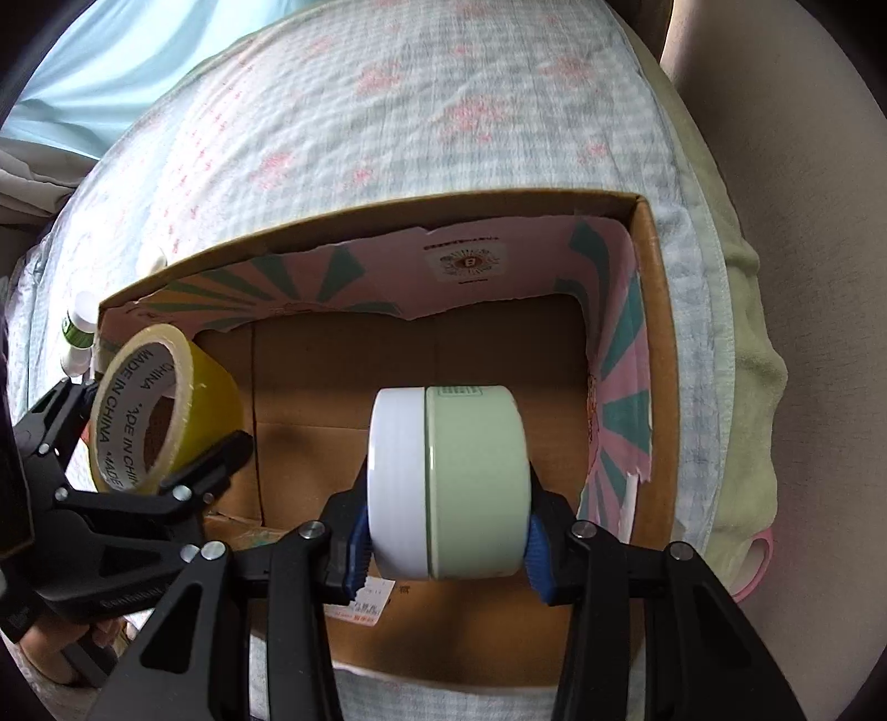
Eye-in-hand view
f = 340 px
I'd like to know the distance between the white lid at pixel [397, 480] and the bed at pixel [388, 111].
Approx. 25.8 centimetres
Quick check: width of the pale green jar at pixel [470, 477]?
Approx. 4.4 centimetres
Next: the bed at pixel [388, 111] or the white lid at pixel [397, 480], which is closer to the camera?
The white lid
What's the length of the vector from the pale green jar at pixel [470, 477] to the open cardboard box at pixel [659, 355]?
Approx. 6.1 centimetres
